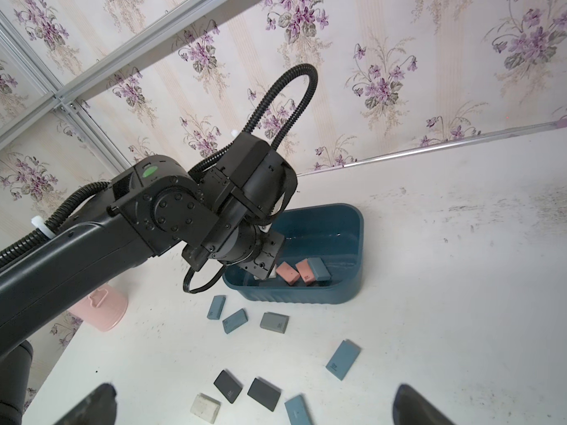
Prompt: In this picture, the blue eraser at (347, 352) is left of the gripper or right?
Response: Right!

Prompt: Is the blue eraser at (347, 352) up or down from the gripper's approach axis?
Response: Down

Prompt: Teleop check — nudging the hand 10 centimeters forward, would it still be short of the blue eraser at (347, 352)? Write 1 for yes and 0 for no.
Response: 1

